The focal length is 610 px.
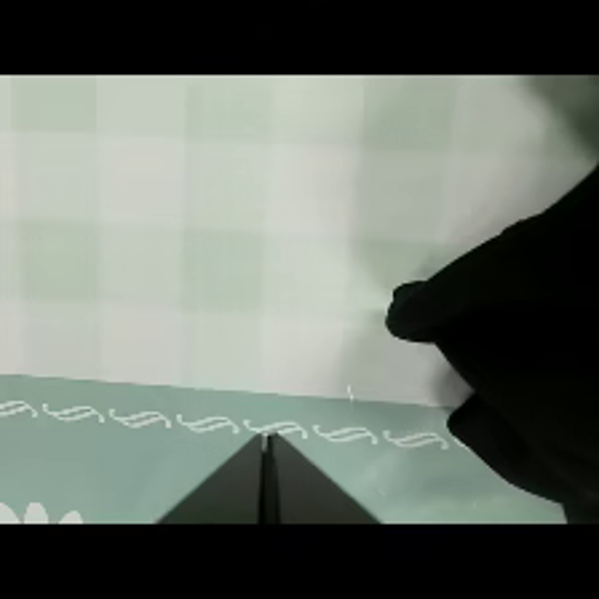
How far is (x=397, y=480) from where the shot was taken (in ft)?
1.107

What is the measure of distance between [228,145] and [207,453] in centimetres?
16.2

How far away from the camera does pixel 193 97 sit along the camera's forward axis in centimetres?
28.6

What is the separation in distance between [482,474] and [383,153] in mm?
179

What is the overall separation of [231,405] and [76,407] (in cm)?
8.5

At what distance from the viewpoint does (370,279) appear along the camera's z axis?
0.306 metres

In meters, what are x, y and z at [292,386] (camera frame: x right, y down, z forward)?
(0.017, 0.028, 0.325)

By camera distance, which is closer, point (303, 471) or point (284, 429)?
point (303, 471)

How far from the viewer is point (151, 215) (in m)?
0.304

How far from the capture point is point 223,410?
33.0 cm

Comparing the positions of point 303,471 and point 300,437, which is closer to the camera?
point 303,471

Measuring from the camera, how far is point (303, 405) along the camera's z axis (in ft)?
1.077

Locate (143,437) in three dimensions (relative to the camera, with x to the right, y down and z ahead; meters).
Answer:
(-0.064, 0.057, 0.336)

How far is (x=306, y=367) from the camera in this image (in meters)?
0.322

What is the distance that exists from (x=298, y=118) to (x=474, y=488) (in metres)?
0.216

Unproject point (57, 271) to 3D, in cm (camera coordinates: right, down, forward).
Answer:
(-10.4, -3.2, 31.5)

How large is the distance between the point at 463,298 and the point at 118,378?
18.1 centimetres

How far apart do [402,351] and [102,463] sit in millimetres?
175

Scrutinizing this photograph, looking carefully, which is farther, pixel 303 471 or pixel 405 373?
pixel 405 373

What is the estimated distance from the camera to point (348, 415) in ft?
1.079

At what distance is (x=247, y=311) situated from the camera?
315mm
